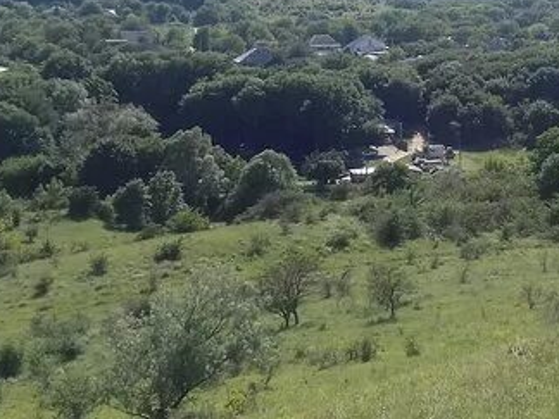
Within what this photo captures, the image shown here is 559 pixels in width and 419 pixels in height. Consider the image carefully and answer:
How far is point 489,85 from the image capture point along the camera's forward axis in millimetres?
76336

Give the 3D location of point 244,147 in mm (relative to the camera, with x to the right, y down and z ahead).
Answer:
(-2805, -5111, 72980)

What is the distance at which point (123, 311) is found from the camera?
32.2 metres

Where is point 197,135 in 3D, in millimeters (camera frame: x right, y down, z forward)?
(-5269, -4879, 58578)

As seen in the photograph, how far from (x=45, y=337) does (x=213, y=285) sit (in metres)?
11.8

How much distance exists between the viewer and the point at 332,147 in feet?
230

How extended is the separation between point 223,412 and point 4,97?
202 ft

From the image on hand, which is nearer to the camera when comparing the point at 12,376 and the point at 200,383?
the point at 200,383

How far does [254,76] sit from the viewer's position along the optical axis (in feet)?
247

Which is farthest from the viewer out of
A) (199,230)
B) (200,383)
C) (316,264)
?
(199,230)

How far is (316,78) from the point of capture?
71638 millimetres

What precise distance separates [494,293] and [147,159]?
33.9m

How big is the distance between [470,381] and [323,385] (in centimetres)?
919

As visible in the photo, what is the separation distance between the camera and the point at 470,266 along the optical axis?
33065mm

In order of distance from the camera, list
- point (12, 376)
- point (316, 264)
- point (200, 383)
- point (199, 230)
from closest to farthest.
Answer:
point (200, 383), point (12, 376), point (316, 264), point (199, 230)

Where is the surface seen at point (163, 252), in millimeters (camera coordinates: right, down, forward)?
(-5187, 1909, 40976)

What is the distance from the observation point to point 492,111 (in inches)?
2869

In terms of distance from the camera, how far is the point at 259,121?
72752 mm

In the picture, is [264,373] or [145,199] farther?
[145,199]

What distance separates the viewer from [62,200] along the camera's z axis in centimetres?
5602

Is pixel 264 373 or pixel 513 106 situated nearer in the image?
pixel 264 373

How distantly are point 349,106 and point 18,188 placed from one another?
25829 mm

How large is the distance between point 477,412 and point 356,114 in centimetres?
6492
